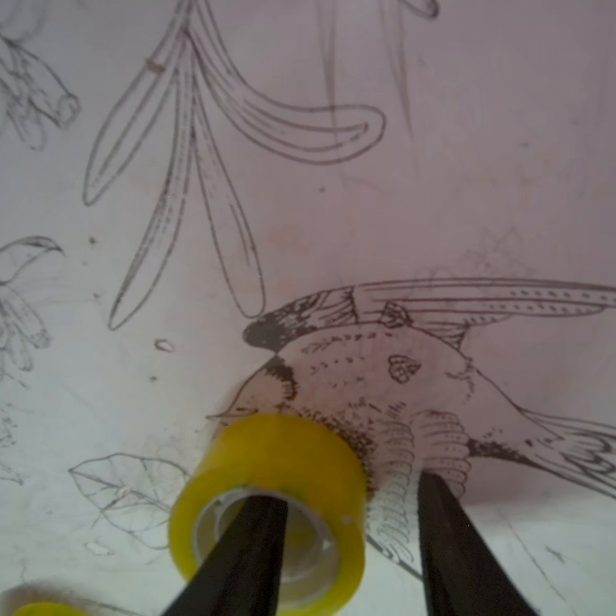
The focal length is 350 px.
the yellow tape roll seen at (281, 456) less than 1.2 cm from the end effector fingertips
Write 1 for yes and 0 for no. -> 0
